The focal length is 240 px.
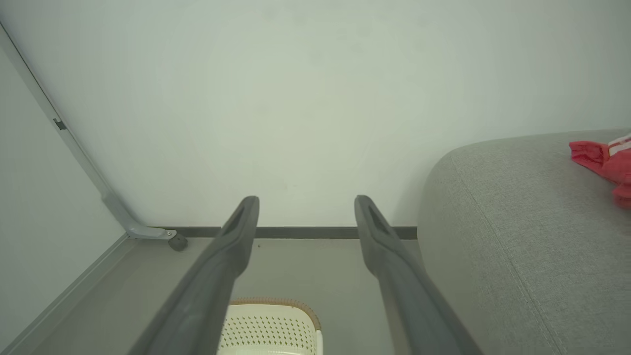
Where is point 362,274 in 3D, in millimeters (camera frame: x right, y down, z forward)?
(123, 206, 621)

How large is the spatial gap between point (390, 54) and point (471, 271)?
15.43 inches

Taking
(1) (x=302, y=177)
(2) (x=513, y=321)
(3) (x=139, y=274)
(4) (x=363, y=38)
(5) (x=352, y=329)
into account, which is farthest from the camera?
(3) (x=139, y=274)

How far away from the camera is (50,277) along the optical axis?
0.634 metres

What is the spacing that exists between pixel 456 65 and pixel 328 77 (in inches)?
9.40

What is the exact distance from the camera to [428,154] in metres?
0.538

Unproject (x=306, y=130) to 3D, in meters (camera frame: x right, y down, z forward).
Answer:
(-0.019, -0.151, 0.562)

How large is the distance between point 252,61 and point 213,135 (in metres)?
0.217

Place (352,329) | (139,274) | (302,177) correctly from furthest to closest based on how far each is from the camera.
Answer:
(139,274), (302,177), (352,329)

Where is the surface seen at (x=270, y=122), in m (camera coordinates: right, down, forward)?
(-0.105, -0.174, 0.568)

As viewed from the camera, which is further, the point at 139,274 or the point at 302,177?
the point at 139,274

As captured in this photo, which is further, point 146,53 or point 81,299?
point 81,299

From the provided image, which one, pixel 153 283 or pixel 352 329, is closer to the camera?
pixel 352 329

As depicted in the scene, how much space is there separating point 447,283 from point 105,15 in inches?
33.39

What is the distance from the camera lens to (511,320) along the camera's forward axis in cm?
21.7

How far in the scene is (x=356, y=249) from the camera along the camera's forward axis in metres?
0.689

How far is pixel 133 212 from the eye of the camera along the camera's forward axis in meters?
0.861

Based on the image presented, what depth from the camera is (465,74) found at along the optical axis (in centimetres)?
43.7

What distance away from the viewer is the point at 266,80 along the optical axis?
51.5 cm

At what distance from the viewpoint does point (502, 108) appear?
17.94 inches

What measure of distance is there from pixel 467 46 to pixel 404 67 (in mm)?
108

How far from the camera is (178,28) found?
1.591 feet

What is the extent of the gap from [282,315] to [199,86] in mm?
532
